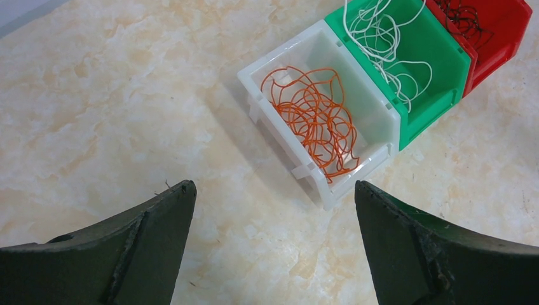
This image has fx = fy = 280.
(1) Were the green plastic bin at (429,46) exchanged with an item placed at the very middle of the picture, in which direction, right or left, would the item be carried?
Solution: right
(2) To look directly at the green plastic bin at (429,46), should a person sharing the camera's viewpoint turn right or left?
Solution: right
